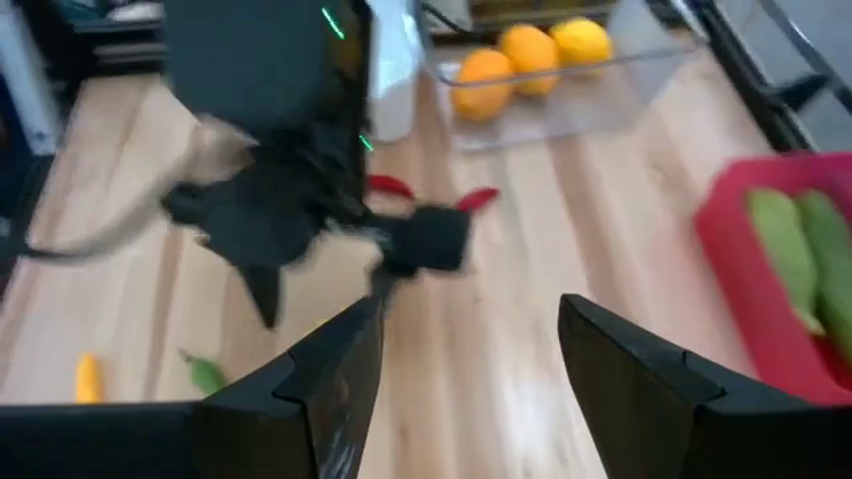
(1) If the photo were flipped horizontally, which side would the cucumber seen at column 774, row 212 be on, right or left? Format: JSON
Solution: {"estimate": "left"}
(2) Imagine looking back at the camera from the far side of the scene. Would the red chili seen at column 481, row 197 be on your right or left compared to the cucumber? Format: JSON
Solution: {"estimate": "right"}
